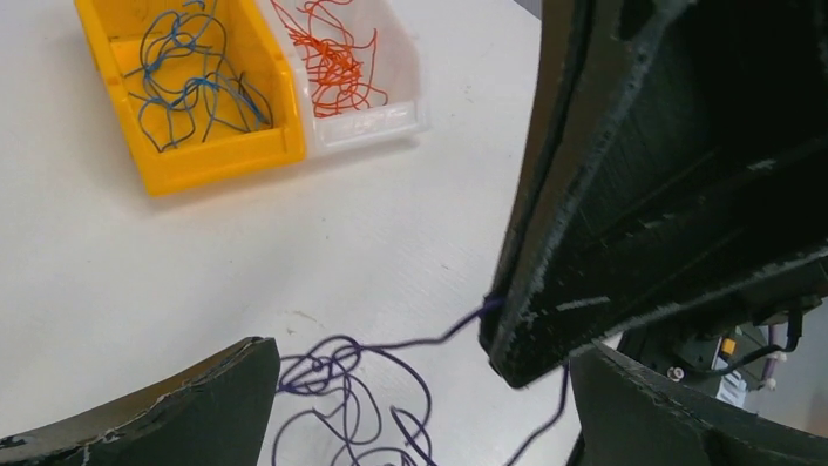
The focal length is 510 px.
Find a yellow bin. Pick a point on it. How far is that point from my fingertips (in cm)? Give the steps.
Where the fingertips would meet: pixel (421, 350), depth ≈ 14.9 cm
Yellow bin: pixel (235, 153), depth ≈ 37.6 cm
Forward = object depth − fingertip depth = 37.6 − 14.9 = 22.7 cm
Right of the fingertips ≈ -14.1 cm
Down from the fingertips ≈ -11.7 cm
Total distance = √(forward² + right² + down²) = √(22.7² + (-14.1)² + (-11.7)²) = 29.2 cm
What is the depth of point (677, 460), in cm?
8.5
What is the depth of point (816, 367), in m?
0.51
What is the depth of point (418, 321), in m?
0.41
